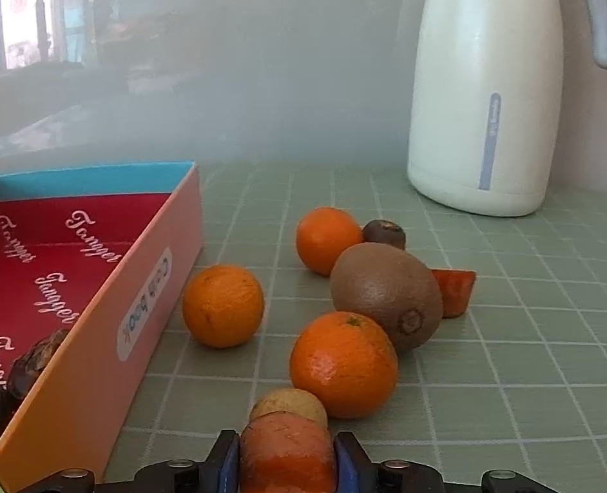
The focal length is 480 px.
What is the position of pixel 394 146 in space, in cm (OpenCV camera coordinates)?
(9.3, -10.4, 48.4)

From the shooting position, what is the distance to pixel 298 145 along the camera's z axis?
49.1cm

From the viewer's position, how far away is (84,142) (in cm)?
49.9

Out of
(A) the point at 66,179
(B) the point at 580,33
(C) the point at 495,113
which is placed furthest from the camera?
(B) the point at 580,33

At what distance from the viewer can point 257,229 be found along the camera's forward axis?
339 mm

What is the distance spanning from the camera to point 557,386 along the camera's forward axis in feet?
0.640

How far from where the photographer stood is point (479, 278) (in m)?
0.283

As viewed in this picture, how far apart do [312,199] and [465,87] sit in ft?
0.497

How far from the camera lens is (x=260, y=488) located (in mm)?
118

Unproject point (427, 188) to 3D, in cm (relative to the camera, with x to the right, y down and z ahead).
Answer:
(10.3, -5.0, 39.2)

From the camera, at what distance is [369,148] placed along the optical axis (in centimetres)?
48.7

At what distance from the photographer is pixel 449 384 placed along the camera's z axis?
198 mm

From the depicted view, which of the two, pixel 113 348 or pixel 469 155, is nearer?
pixel 113 348

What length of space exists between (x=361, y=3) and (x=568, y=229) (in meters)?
0.280

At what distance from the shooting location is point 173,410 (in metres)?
0.181

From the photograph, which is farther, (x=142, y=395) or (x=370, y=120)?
(x=370, y=120)

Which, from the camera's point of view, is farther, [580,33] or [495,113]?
[580,33]

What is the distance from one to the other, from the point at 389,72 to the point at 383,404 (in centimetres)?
36.3

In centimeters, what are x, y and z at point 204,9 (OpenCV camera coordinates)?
(-9.5, -24.1, 43.8)

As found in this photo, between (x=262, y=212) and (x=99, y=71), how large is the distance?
0.268 metres

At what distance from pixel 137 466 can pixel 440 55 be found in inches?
13.44

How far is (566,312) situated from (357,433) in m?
0.159

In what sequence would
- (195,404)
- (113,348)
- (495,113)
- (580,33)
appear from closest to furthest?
(113,348) → (195,404) → (495,113) → (580,33)
